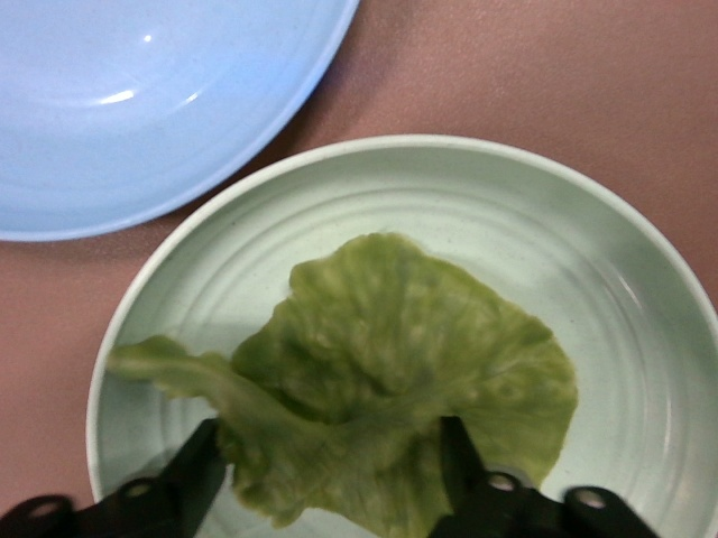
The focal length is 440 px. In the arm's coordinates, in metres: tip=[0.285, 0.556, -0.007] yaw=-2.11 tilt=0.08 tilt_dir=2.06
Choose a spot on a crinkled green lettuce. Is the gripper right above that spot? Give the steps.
Crinkled green lettuce: pixel (387, 341)
Where the gripper would land: (333, 428)
Error right in the image ≈ 0.020 m
Error up in the image ≈ 0.040 m
Image right, in the arm's axes = (cos(yaw), sin(yaw)) = (cos(-2.11), sin(-2.11)) = (-0.513, -0.858)
Image up, in the arm's axes = (-sin(yaw), cos(yaw)) = (0.858, -0.513)
Move = error right · image right + error up · image up = 0.020 · (-0.513, -0.858) + 0.040 · (0.858, -0.513) = (0.024, -0.038) m
Target = tip + move = (0.285, 0.556) + (0.024, -0.038) = (0.309, 0.518) m
Distance to move = √(0.024² + (-0.038)²) = 0.045 m
Lined up (within 0.02 m)? 0.045 ≥ 0.02, so no
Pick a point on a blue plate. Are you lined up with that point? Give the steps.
Blue plate: pixel (138, 101)
Where the gripper would land: (333, 428)
Error right in the image ≈ -0.056 m
Error up in the image ≈ 0.115 m
Image right, in the arm's axes = (cos(yaw), sin(yaw)) = (cos(-2.11), sin(-2.11)) = (-0.513, -0.858)
Image up, in the arm's axes = (-sin(yaw), cos(yaw)) = (0.858, -0.513)
Move = error right · image right + error up · image up = -0.056 · (-0.513, -0.858) + 0.115 · (0.858, -0.513) = (0.127, -0.011) m
Target = tip + move = (0.285, 0.556) + (0.127, -0.011) = (0.412, 0.545) m
Distance to move = √(0.127² + (-0.011)²) = 0.127 m
Lined up (within 0.02 m)? 0.127 ≥ 0.02, so no
